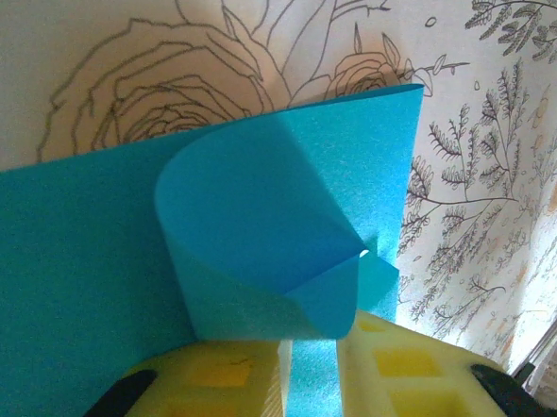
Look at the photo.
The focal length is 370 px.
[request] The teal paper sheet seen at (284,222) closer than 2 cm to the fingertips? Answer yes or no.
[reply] no
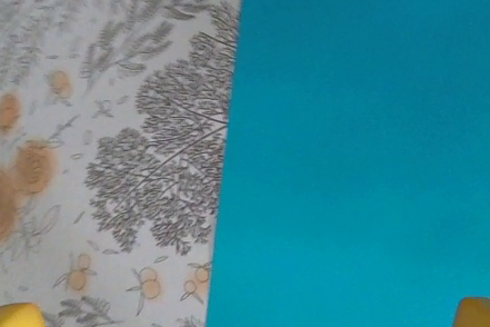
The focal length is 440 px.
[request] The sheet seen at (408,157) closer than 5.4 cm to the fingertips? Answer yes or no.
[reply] no
